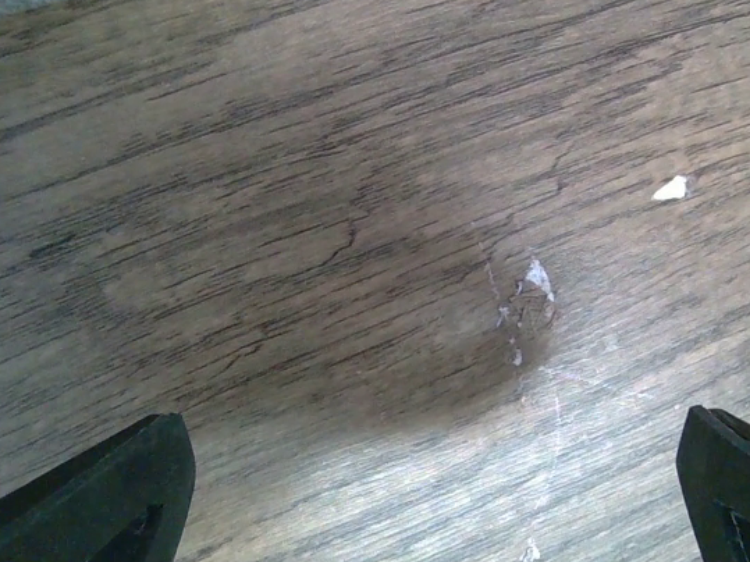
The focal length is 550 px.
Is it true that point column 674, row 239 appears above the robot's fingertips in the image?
yes

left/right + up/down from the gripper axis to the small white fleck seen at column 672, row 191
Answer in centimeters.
5.3 cm to the right, 3.1 cm up

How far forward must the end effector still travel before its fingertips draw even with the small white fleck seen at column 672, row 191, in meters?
0.045 m

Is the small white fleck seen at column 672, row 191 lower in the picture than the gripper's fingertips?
no

